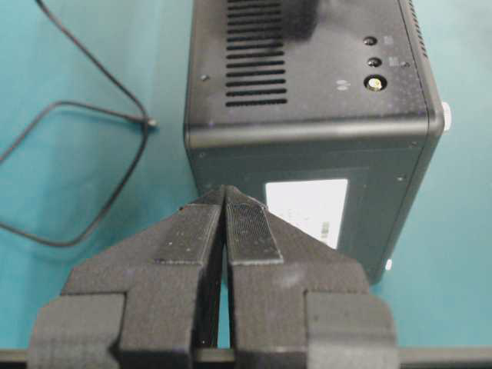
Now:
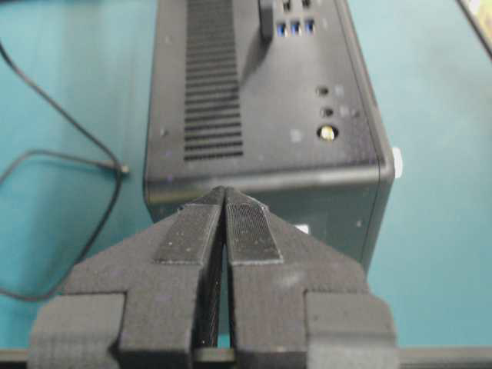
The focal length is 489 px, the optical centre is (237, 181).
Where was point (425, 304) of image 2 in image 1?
[452, 269]
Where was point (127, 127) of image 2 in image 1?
[154, 82]
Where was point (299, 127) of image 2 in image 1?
[345, 76]
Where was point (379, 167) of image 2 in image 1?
[428, 119]
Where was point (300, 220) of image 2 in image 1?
[341, 171]
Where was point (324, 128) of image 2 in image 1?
[371, 78]
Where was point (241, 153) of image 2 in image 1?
[285, 100]
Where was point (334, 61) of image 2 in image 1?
[383, 11]
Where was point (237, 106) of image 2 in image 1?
[281, 53]
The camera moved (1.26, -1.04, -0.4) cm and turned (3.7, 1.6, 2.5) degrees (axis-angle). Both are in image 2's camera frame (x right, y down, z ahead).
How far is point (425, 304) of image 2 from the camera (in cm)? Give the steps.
In image 1: (452, 269)
Lens distortion: small
Without the rotation = (452, 269) rotated by (-3.7, -1.6, -2.5) degrees = (443, 292)
Disparity in x = 443 − 425 = 18 px
Pixels from centre = 443 − 237 = 206 px
Depth = (focal length × move right − pixels from centre × move ahead) / disparity = (489 × 1.26 − 206 × (-0.4)) / 18 = (616.14 − (-82.4)) / 18 = 698.54 / 18 = 38.8 cm
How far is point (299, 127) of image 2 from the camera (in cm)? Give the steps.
In image 1: (345, 76)
Lens distortion: small
Without the rotation = (345, 76) rotated by (-3.7, -1.6, -2.5) degrees = (326, 105)
Disparity in x = 326 − 299 = 27 px
Pixels from centre = 326 − 237 = 89 px
Depth = (focal length × move right − pixels from centre × move ahead) / disparity = (489 × 1.26 − 89 × (-0.4)) / 27 = (616.14 − (-35.6)) / 27 = 651.74 / 27 = 24.1 cm
